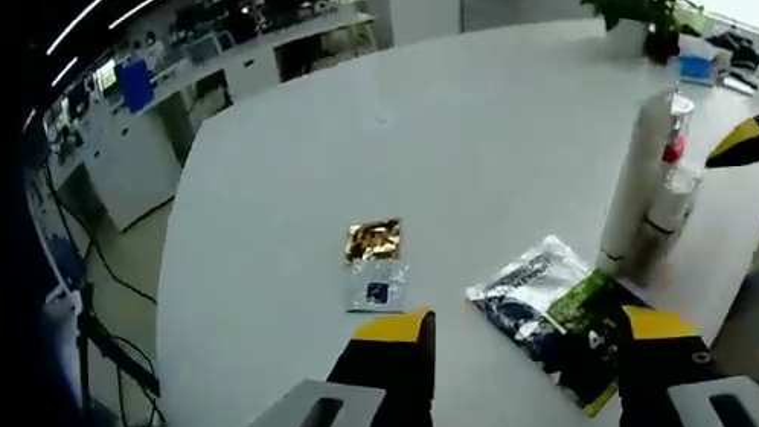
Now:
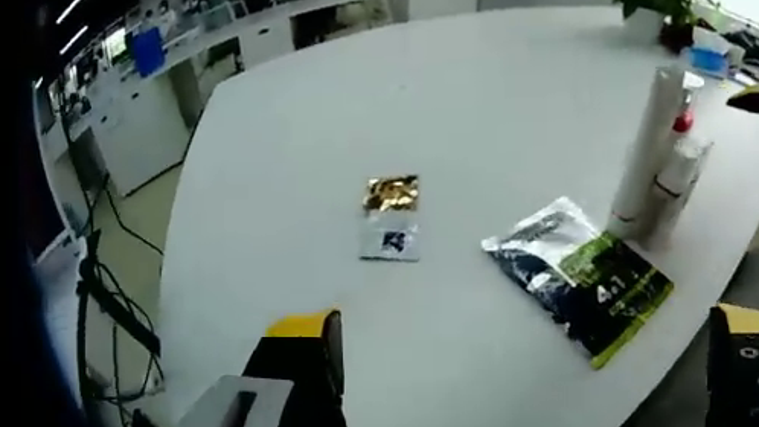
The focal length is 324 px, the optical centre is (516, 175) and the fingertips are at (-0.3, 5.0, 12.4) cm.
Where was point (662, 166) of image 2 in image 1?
[652, 202]
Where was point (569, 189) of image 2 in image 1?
[557, 227]
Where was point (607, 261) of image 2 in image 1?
[598, 304]
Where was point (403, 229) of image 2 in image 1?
[385, 279]
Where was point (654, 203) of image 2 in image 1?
[645, 240]
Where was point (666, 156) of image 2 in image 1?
[656, 191]
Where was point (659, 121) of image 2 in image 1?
[646, 155]
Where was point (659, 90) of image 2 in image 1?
[645, 123]
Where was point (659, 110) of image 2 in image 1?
[646, 144]
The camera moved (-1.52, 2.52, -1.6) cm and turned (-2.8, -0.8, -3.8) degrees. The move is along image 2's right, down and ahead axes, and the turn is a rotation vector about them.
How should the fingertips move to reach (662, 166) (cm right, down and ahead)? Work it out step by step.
Match in image 1: (652, 202)
Lens distortion: too large to triangulate
Depth ≈ 25.8 cm
Right of the camera ≈ 12.5 cm
Down from the camera ≈ -0.7 cm
Offset = (right, down, depth) - fingertips = (12.5, -0.7, 25.8) - (-0.3, 5.0, 12.4) = (12.8, -5.7, 13.4) cm
Between the fingers? no
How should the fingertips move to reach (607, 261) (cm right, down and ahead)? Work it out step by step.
Match in image 1: (598, 304)
Lens distortion: too large to triangulate
Depth ≈ 29.2 cm
Right of the camera ≈ 8.6 cm
Down from the camera ≈ 8.2 cm
Offset = (right, down, depth) - fingertips = (8.6, 8.2, 29.2) - (-0.3, 5.0, 12.4) = (8.9, 3.2, 16.8) cm
Between the fingers? no
